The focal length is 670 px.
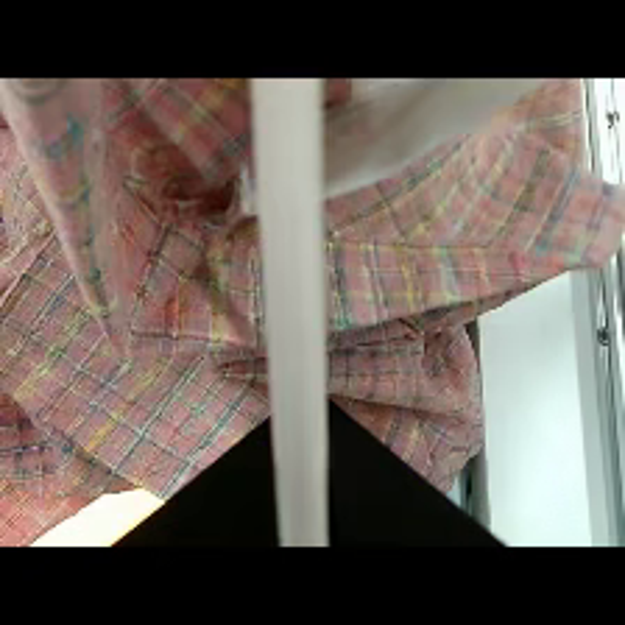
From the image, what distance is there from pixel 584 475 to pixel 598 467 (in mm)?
10

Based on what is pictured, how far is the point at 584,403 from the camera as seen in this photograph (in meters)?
0.370

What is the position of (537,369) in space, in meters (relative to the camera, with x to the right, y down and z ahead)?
(0.133, 0.025, 0.364)

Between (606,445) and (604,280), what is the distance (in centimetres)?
9.2

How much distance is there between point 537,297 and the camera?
36.9 cm

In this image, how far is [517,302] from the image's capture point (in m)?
0.365

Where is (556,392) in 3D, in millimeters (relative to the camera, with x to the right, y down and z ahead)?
(145, 38, 366)

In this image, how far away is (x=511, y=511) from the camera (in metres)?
0.350

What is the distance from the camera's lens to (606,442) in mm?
370

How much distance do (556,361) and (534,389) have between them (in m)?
0.021

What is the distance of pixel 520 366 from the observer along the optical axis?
1.185 ft

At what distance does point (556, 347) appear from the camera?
0.369 meters

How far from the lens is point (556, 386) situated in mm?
366

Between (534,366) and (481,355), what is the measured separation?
0.108 ft

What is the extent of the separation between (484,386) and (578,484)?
0.253 feet

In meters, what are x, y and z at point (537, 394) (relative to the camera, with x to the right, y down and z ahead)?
(0.133, 0.039, 0.362)

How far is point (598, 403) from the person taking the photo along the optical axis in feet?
1.219

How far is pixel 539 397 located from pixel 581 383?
0.093 ft
